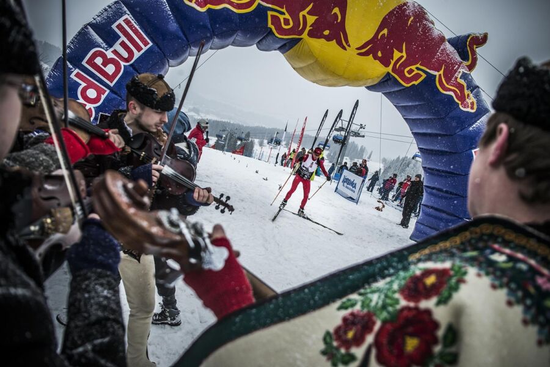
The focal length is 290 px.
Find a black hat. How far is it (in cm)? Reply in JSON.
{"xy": [151, 91], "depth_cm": 109.9}
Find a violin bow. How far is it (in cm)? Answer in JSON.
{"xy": [181, 103], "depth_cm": 111.8}
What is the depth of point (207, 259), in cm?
56.0
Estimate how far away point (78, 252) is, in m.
0.564
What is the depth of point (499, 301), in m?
0.410
